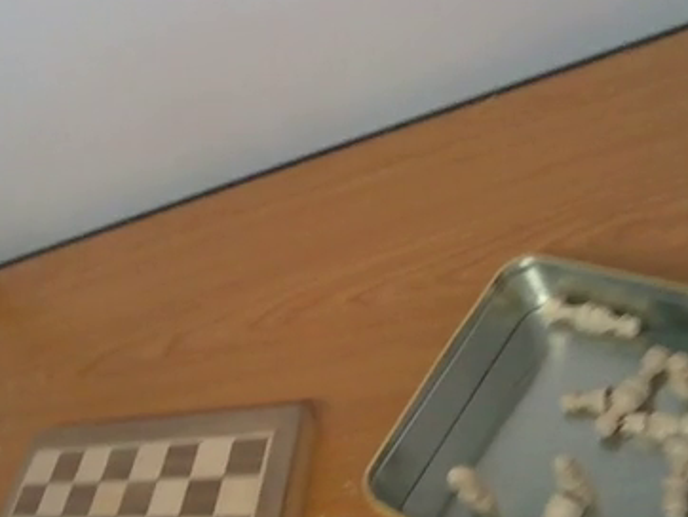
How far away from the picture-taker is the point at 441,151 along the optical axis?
66.3 centimetres

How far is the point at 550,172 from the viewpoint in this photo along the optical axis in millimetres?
588

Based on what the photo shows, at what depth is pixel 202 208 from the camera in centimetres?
78.8

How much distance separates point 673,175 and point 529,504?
9.89 inches

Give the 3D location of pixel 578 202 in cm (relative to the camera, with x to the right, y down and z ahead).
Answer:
(16.5, -3.9, 55.6)

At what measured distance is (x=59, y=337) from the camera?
762mm

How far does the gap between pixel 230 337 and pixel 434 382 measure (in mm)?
242

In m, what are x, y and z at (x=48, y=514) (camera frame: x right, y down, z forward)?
(-0.237, 0.206, 0.562)

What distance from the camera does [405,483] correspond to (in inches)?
17.32

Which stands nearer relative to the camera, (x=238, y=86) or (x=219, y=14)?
(x=219, y=14)

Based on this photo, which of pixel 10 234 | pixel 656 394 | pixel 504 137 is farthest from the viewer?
pixel 10 234

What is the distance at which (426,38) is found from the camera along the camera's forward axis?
26.98 inches

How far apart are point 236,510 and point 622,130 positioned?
391 mm

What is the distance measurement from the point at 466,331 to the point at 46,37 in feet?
1.675

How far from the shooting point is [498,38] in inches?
26.78

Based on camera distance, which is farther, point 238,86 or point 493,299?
point 238,86

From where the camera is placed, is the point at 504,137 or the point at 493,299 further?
the point at 504,137

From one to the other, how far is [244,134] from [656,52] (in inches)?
15.13

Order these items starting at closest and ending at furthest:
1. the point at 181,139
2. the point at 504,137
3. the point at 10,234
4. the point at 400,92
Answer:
the point at 504,137, the point at 400,92, the point at 181,139, the point at 10,234

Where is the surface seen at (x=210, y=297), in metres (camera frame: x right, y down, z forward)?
(-0.125, 0.036, 0.685)

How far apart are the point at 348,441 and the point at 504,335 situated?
128 millimetres

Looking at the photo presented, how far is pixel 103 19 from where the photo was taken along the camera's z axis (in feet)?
2.266

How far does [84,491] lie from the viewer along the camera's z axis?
559mm
